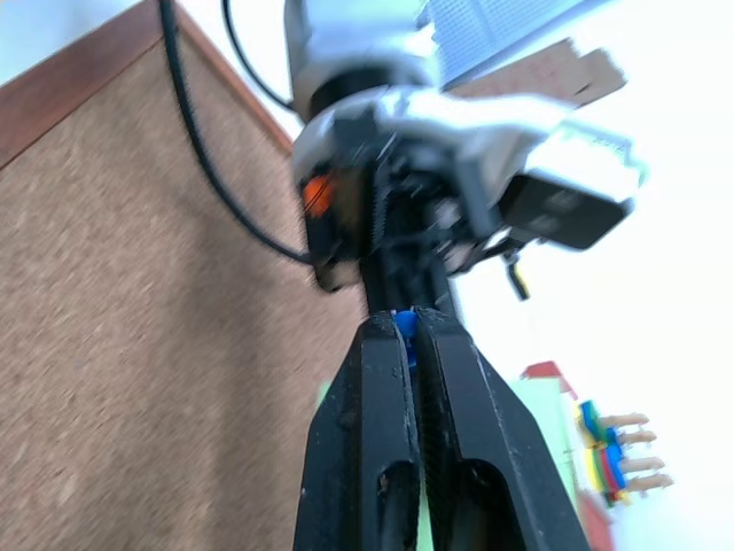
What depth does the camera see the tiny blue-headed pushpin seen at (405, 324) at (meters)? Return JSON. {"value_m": 0.092}
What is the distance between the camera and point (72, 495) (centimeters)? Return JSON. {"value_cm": 12.9}
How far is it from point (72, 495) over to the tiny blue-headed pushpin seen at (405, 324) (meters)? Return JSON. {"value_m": 0.113}
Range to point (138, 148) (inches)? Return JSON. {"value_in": 7.5}
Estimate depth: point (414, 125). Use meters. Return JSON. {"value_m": 0.139}
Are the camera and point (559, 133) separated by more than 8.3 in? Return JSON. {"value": false}
